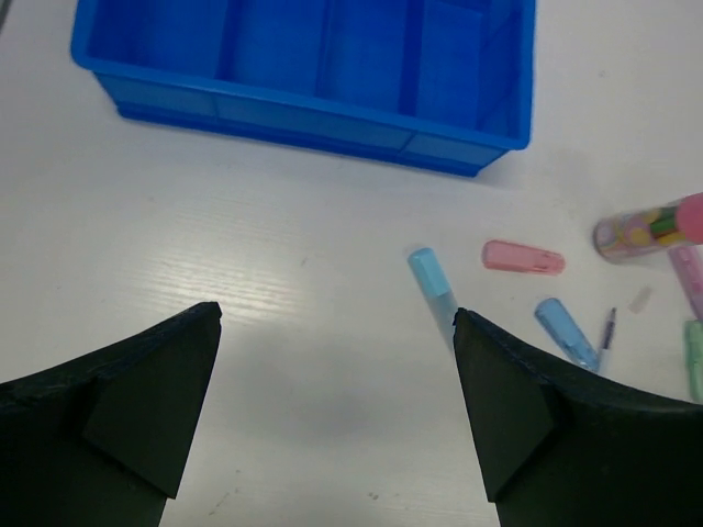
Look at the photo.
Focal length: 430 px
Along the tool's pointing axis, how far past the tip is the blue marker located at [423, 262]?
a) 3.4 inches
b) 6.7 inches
b) 6.7 inches
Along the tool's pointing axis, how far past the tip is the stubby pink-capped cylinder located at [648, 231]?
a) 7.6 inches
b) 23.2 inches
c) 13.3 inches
a) 7.6 inches
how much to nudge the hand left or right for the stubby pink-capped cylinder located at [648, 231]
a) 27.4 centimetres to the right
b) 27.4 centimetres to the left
a) 27.4 centimetres to the right
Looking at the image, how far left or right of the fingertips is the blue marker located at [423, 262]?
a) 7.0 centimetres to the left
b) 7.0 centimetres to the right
b) 7.0 centimetres to the right
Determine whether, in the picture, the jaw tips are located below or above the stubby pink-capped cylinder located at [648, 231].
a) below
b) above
a) below
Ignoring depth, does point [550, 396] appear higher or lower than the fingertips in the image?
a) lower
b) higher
a) lower
